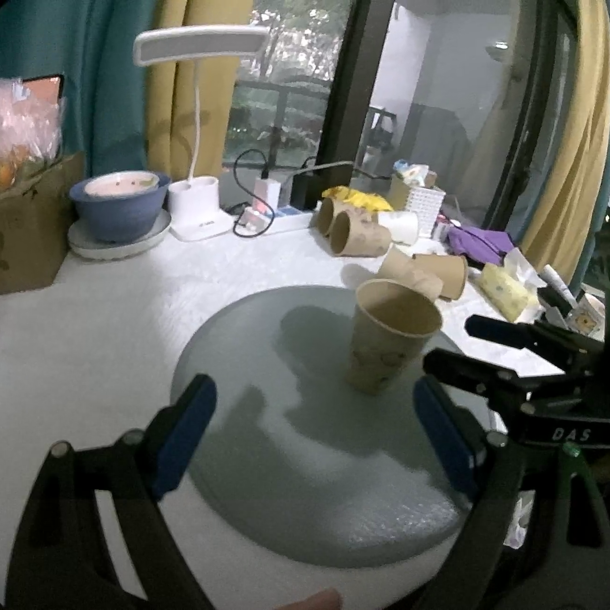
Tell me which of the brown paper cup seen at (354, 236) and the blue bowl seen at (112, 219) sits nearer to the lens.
The blue bowl

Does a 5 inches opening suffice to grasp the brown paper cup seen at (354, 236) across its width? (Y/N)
Y

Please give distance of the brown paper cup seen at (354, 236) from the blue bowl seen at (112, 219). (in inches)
About 13.8 inches

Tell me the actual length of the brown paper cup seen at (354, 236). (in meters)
About 0.101 meters

